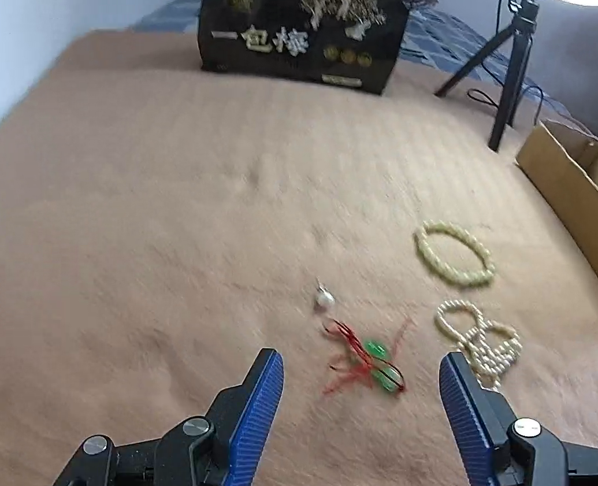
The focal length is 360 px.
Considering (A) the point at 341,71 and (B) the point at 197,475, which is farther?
(A) the point at 341,71

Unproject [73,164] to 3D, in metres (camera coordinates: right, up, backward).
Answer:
(-0.192, 0.068, -0.252)

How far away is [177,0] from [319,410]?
3.288ft

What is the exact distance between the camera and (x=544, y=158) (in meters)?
0.31

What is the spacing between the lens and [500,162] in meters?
0.35

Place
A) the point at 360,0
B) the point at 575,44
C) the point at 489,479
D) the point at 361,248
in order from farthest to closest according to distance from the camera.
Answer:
the point at 575,44, the point at 360,0, the point at 361,248, the point at 489,479

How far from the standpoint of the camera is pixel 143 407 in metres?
0.15

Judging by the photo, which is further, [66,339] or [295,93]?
[295,93]

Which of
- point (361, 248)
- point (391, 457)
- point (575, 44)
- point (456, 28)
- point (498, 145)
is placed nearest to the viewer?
point (391, 457)

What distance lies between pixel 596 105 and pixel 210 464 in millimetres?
2473

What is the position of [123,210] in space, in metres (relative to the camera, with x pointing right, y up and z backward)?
(-0.123, 0.024, -0.227)

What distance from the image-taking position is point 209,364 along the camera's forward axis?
0.17 meters

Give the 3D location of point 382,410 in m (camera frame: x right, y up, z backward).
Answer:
(0.041, -0.085, -0.164)

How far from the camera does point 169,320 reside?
181mm

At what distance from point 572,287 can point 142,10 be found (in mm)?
882

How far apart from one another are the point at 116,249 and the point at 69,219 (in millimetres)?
53

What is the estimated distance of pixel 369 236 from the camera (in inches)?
9.49

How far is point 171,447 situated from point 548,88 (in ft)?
7.26

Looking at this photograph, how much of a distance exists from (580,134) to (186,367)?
1.627 feet

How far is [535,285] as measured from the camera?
231 millimetres

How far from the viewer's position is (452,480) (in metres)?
0.14

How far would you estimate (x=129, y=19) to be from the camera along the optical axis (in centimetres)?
55.8

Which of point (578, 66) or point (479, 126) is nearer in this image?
point (479, 126)
